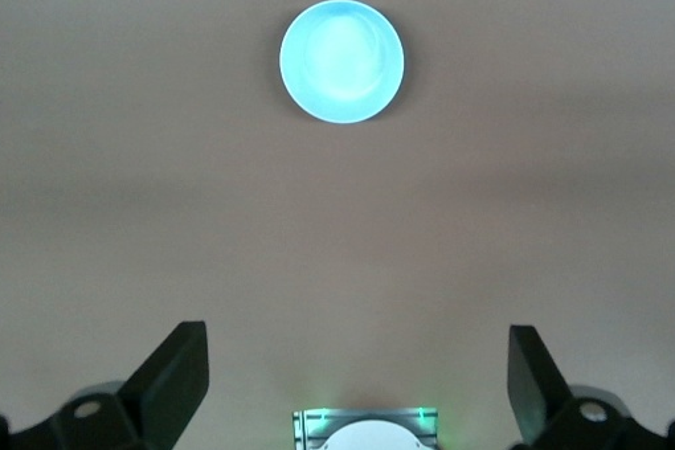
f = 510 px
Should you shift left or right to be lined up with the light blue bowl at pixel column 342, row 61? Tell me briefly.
Hmm, left.

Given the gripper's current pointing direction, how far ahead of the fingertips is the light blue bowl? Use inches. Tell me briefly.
Looks like 15.3 inches.

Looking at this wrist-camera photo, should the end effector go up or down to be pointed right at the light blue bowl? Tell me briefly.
Up in the wrist-cam view.

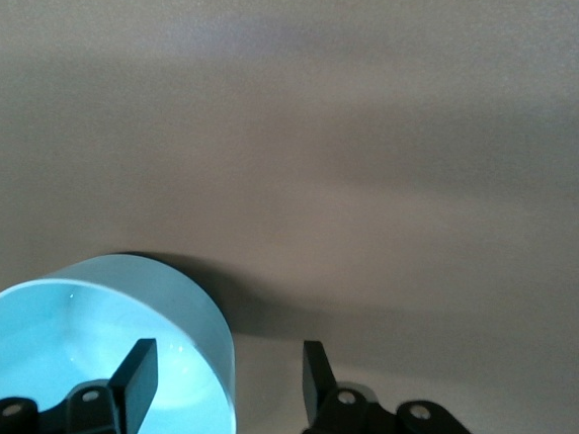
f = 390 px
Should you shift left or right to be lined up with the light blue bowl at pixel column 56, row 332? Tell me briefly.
Hmm, left.

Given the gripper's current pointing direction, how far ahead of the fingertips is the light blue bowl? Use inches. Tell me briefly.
Looks like 1.6 inches.

